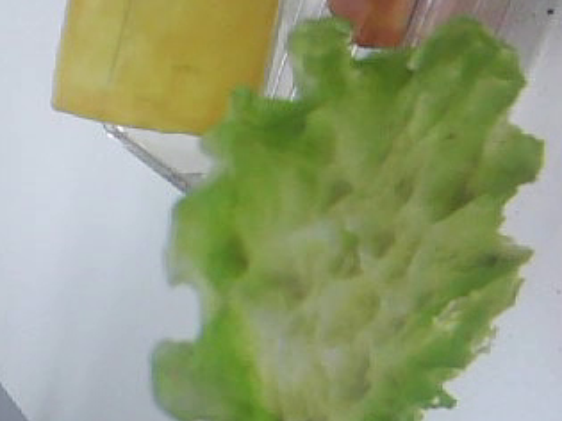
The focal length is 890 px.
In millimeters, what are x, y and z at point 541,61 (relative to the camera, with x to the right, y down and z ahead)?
(78, -45, 277)

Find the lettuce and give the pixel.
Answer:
(357, 263)

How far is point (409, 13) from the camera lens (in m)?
0.243

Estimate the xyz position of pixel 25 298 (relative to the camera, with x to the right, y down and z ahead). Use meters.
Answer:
(-0.145, 0.050, 0.502)

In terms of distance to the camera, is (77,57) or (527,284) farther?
(77,57)

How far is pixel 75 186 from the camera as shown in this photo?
18.22 inches

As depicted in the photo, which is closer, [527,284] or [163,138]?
[527,284]

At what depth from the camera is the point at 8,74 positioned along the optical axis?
510 mm

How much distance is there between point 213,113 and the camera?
355mm

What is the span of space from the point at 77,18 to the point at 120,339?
17.0 cm

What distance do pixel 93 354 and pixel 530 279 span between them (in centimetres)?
25.4

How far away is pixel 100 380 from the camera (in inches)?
17.75

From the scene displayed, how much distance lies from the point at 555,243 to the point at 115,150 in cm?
23.5

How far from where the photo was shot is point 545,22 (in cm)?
27.6

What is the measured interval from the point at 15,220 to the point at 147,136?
0.186 metres

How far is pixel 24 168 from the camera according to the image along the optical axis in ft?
1.638

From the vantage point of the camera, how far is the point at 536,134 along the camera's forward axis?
0.278 m
